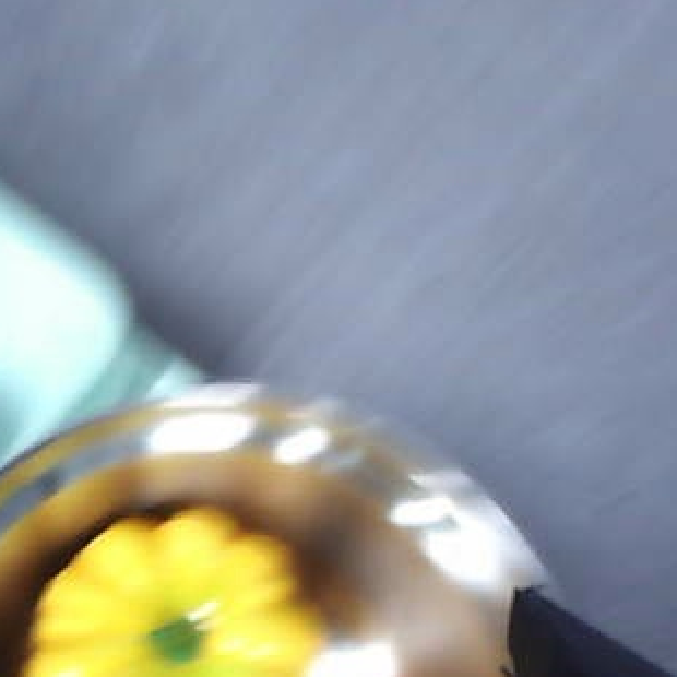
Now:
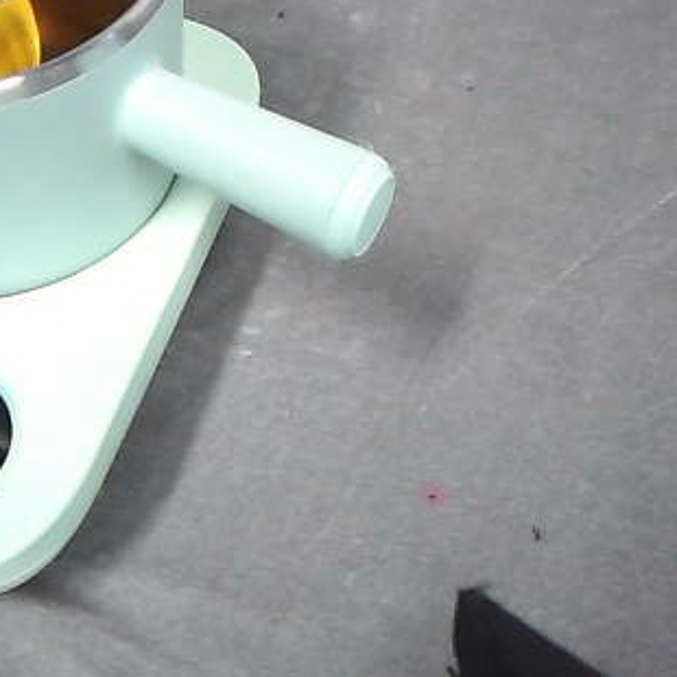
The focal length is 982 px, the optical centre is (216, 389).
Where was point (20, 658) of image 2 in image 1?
out of view
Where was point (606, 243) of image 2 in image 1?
out of view
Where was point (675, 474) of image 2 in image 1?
out of view
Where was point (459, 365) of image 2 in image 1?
out of view
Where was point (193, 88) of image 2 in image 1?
out of view
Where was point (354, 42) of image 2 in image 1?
out of view
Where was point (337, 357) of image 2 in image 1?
out of view
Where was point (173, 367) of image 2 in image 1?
out of view
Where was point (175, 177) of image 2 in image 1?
out of view
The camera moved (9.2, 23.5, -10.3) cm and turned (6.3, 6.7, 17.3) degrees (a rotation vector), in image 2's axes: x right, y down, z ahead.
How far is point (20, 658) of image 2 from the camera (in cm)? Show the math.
In image 1: out of view, so can't triangulate
Depth by eye ≈ 32.5 cm
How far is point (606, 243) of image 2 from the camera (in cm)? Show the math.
In image 1: out of view, so can't triangulate
Depth by eye ≈ 42.1 cm
